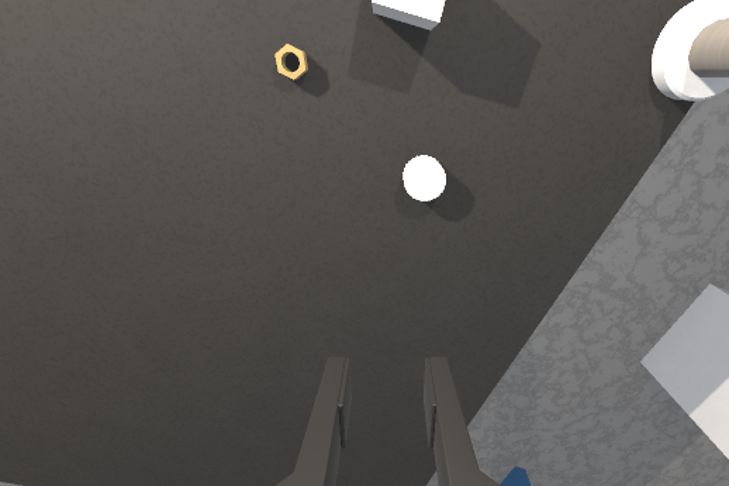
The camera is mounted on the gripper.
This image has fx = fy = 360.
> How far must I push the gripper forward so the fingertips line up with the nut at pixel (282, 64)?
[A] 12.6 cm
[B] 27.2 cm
[B]
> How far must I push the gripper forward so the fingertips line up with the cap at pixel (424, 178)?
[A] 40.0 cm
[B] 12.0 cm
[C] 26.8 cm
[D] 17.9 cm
[C]
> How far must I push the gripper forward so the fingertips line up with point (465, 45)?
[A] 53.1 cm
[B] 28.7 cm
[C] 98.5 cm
[B]
